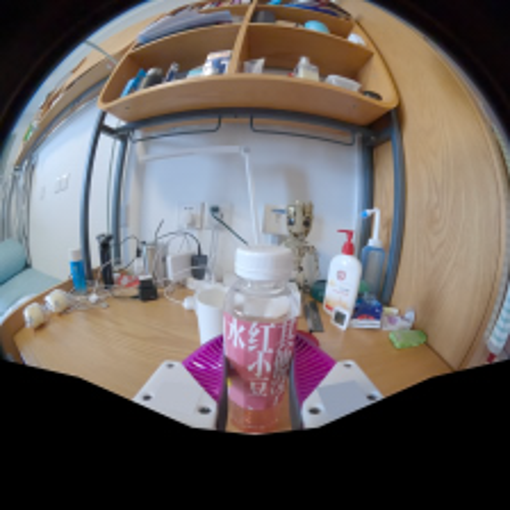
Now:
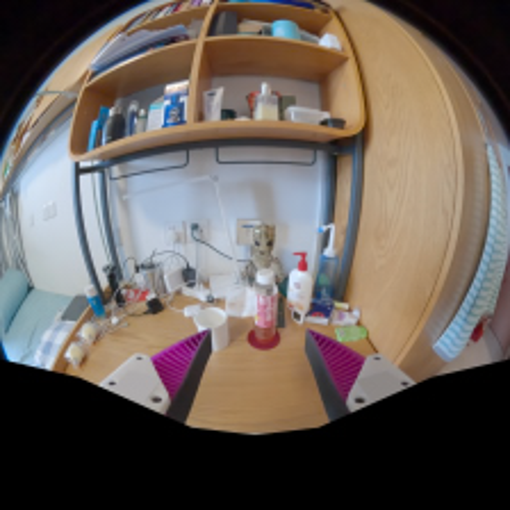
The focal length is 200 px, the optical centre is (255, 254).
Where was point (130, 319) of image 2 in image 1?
[113, 301]
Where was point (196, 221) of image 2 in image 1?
[217, 204]
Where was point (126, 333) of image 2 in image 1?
[102, 314]
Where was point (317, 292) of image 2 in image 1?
[358, 296]
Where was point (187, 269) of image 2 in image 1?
[198, 256]
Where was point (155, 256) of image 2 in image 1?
[163, 241]
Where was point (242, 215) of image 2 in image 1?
[272, 202]
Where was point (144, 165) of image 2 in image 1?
[169, 139]
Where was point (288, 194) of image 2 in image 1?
[323, 184]
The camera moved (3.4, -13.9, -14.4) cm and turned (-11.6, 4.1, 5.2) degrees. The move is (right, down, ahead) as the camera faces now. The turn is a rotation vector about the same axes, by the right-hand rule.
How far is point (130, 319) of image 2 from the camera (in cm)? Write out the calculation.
In image 1: (113, 301)
Lens distortion: too large to triangulate
Depth by eye ≈ 52.4 cm
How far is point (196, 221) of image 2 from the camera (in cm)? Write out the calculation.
In image 1: (217, 204)
Lens distortion: small
With the camera's turn undone = (217, 204) rotated by (11.6, -4.1, -5.2) degrees = (192, 162)
Shift in y = 162 − 221 = -59 px
Pixels from centre = 162 − 254 = -92 px
Depth = (focal length × move down − pixels from centre × move ahead) / shift = (200 × (-13.9) − (-92) × (-14.4)) / (-59) = (-2780 − 1324.8) / (-59) = -4104.8 / (-59) = 69.6 cm
